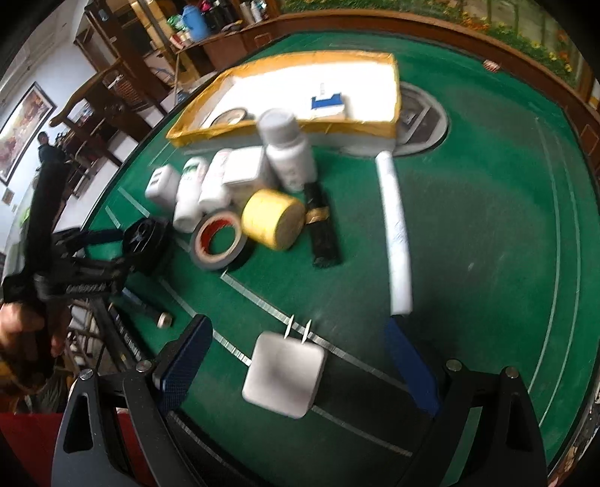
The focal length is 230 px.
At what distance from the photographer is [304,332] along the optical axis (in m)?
0.16

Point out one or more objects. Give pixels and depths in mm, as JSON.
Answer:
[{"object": "round inset", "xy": [423, 123], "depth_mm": 211}, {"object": "green table", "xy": [487, 224], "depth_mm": 153}, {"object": "black bar", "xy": [321, 228], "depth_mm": 172}, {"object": "white tube", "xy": [394, 232], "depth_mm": 161}, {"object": "white square charger", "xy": [282, 374], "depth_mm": 130}]

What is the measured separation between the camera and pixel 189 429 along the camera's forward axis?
0.14m

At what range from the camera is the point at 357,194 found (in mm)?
194

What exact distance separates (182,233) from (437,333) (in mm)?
257

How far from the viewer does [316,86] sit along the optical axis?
27.1cm

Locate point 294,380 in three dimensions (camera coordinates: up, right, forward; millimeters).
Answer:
(-80, -3, 127)

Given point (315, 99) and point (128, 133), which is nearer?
point (315, 99)

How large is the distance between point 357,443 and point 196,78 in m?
2.54

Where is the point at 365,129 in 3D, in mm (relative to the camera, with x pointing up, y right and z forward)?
(110, 60, 180)

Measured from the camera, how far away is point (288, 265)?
0.604ft

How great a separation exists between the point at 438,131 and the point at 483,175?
0.07 meters

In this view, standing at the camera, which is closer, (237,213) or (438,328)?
(438,328)

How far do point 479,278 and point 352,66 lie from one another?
0.32m

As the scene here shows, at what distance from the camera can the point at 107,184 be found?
338 mm

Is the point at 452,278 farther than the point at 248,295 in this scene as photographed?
No

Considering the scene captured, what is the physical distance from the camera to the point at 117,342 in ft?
0.58

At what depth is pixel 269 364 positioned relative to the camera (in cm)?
13.5
